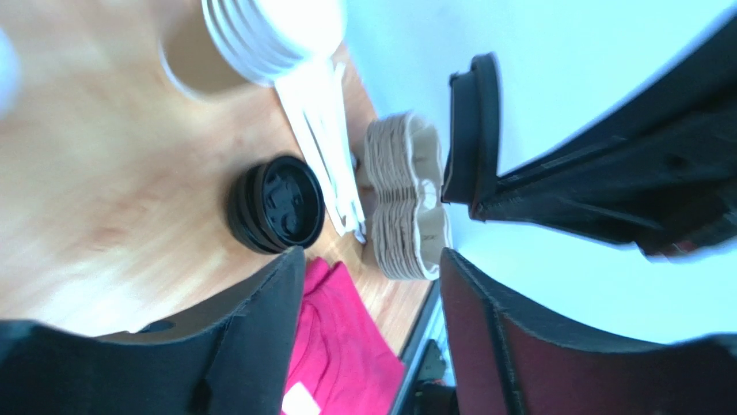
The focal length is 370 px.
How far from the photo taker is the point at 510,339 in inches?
2.87

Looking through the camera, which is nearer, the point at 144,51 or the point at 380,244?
the point at 144,51

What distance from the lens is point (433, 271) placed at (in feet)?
1.54

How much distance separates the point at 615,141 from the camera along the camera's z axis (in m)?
0.16

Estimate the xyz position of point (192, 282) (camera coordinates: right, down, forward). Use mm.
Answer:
(-155, 60, 317)

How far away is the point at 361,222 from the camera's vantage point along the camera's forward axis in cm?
49.5

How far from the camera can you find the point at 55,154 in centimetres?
25.2

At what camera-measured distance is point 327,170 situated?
0.47 metres

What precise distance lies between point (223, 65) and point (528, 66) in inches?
16.80

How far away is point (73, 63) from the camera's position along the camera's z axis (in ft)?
0.88

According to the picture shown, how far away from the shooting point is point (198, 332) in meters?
0.07

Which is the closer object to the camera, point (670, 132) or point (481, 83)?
point (670, 132)

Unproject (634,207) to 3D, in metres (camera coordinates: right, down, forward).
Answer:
(0.122, -0.002, 0.174)

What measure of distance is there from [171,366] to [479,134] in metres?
0.16

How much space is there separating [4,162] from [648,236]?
0.37 metres

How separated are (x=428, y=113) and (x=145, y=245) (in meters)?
0.47

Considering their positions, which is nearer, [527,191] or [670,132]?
[670,132]
